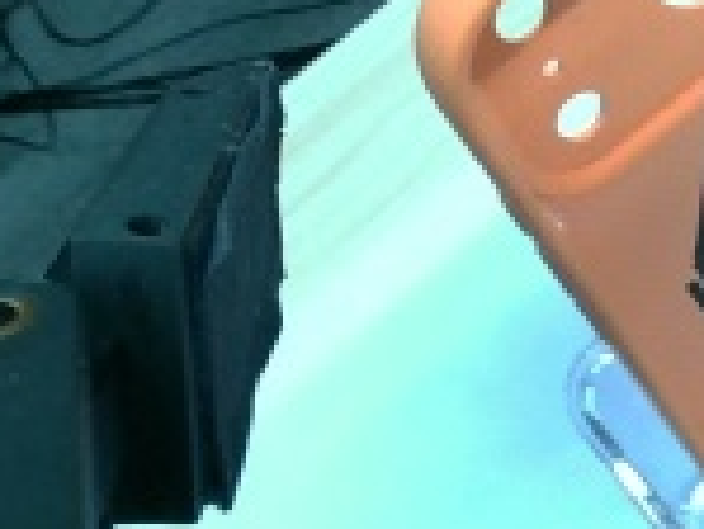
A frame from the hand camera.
Comparing the point at [394, 427] and the point at [139, 96], the smaller distance from the camera belongs to the point at [394, 427].
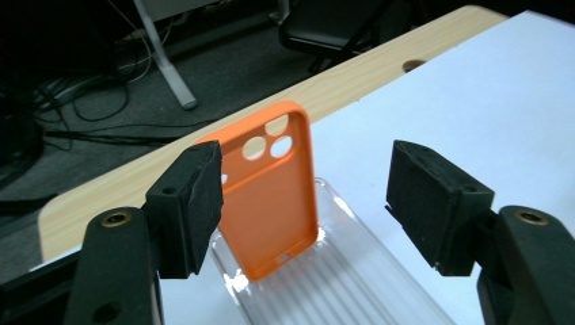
Comparing the point at [502, 251] and the point at [202, 90], the smaller distance from the camera belongs to the point at [502, 251].
